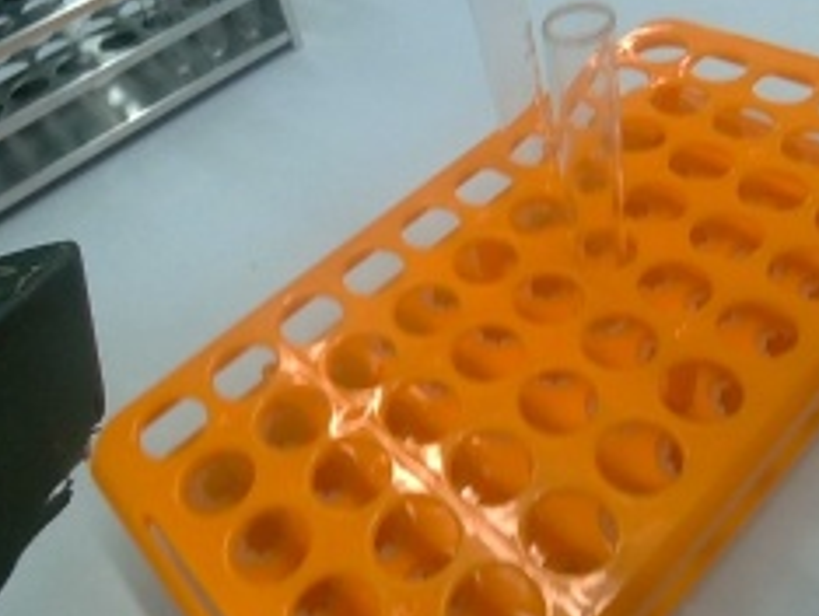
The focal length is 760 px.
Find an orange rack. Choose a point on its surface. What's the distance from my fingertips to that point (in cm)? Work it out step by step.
Where the fingertips would meet: pixel (471, 317), depth ~ 11.2 cm
Orange rack: pixel (435, 481), depth ~ 16.6 cm
Ahead = object depth - fingertip depth = 16.6 - 11.2 = 5.4 cm
Right of the fingertips ~ -0.4 cm
Down from the fingertips ~ 3.9 cm
Distance = sqrt(ahead**2 + right**2 + down**2) = sqrt(5.4**2 + (-0.4)**2 + 3.9**2) = 6.7 cm
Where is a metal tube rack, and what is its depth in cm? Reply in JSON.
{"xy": [106, 33], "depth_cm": 36.1}
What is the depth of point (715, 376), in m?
0.17
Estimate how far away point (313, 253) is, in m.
0.30
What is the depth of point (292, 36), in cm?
40.5
